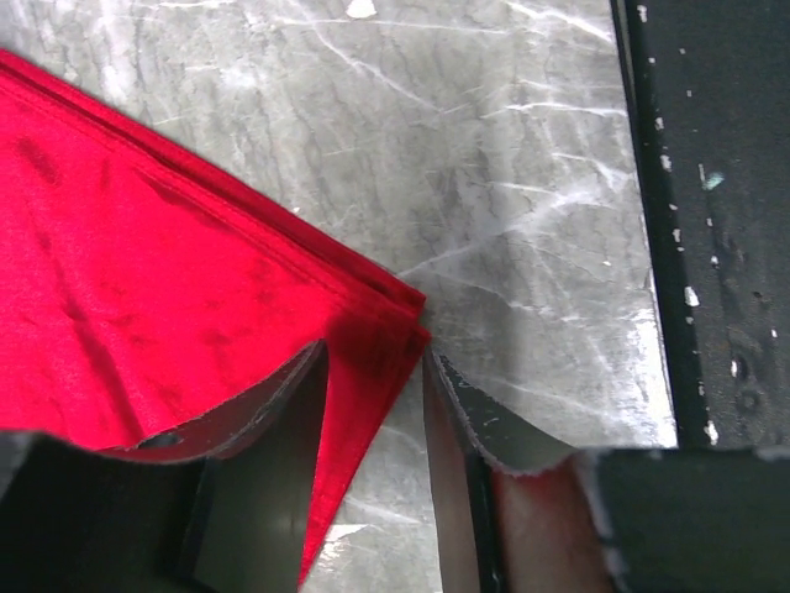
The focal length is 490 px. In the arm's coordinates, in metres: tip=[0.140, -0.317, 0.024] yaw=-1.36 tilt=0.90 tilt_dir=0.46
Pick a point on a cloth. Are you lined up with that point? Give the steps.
Cloth: at (161, 284)
Going straight down, the gripper lands at: (384, 353)
Error right in the picture ~ -0.087 m
Error up in the picture ~ 0.022 m
Picture right, in the arm's axes = (cos(yaw), sin(yaw)) = (cos(-1.36), sin(-1.36)) = (0.209, -0.978)
Picture up, in the arm's axes = (-sin(yaw), cos(yaw)) = (0.978, 0.209)
Move = error right * picture right + error up * picture up = -0.087 * (0.209, -0.978) + 0.022 * (0.978, 0.209) = (0.003, 0.090) m
Target = tip + move = (0.140, -0.317) + (0.003, 0.090) = (0.143, -0.227) m
Length of the move = sqrt(0.003**2 + 0.090**2) = 0.090 m
Lined up (within 0.02 m)? 0.090 >= 0.02, so no
